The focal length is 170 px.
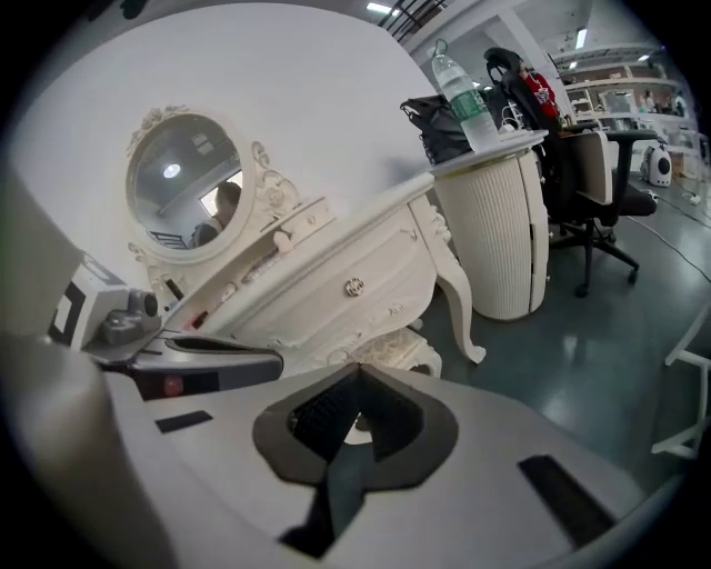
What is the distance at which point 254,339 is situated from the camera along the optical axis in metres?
0.234

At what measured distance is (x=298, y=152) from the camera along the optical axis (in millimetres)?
510

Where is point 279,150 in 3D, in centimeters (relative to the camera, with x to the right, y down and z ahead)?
(-29.0, -47.5, 47.9)

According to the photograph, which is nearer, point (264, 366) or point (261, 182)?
point (264, 366)

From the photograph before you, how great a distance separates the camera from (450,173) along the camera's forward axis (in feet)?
1.346

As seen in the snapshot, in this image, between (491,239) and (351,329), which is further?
(491,239)

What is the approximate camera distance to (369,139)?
2.061 feet

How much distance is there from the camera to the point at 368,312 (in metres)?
0.301

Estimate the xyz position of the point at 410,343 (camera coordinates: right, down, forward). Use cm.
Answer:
(13.5, 16.4, 42.4)

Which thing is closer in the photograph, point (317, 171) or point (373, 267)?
point (373, 267)

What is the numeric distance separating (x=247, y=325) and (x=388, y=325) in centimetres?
25.0

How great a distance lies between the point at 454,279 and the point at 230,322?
18.95 inches

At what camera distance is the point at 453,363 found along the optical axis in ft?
2.163

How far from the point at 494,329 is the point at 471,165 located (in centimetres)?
70.0

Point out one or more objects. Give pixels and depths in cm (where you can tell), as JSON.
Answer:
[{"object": "water bottle", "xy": [459, 83]}, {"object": "office chair", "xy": [636, 201]}, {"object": "ornate cream stool", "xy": [383, 350], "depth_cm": 42.8}, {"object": "round white side table", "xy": [494, 222], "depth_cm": 43.3}]

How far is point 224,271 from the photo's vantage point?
471 mm

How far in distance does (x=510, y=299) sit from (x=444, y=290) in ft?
1.329

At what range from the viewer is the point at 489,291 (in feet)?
1.988
